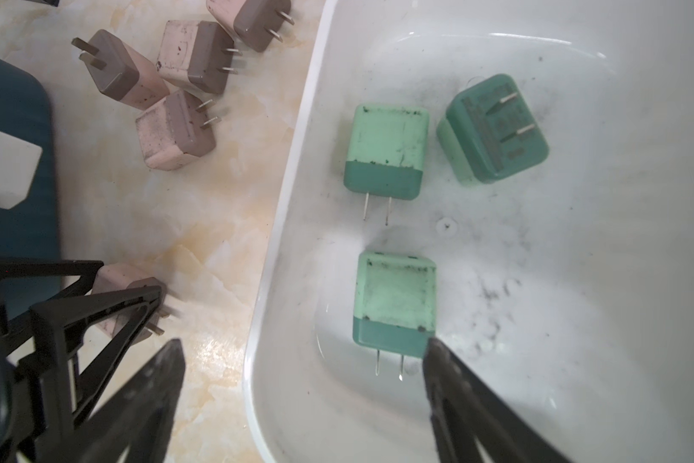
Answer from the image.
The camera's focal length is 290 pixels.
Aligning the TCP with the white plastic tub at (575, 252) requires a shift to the right.
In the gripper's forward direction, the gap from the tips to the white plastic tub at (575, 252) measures 0.066 m.
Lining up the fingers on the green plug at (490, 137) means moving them 0.081 m to the right and 0.055 m up.
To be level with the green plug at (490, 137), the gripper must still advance 0.065 m.
